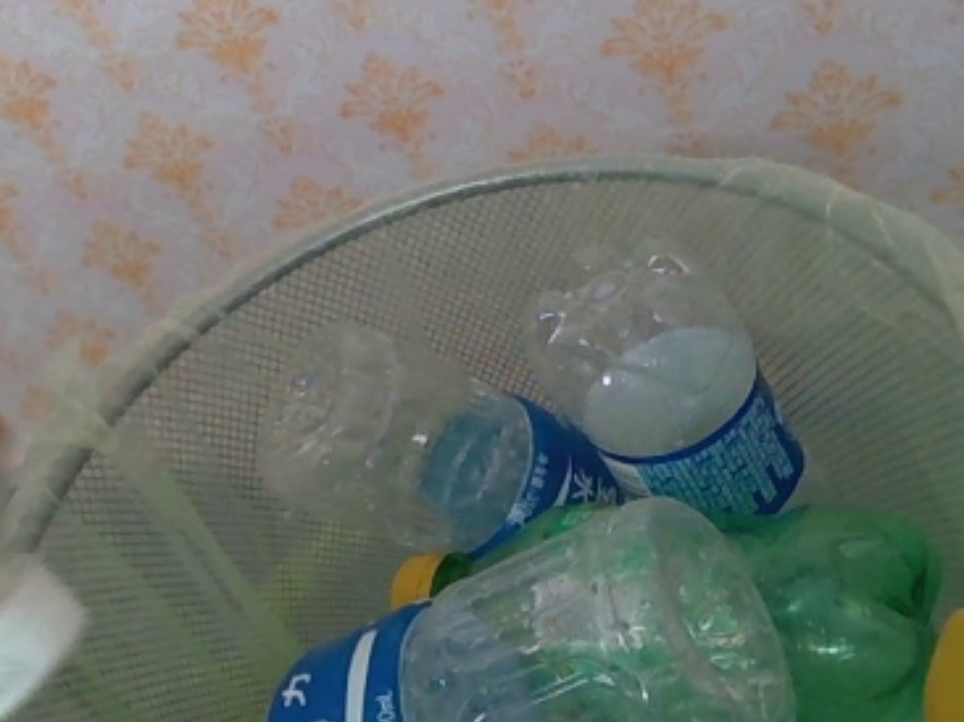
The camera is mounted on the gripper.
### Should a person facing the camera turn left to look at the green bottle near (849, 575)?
yes

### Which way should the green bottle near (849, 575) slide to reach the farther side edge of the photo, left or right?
left

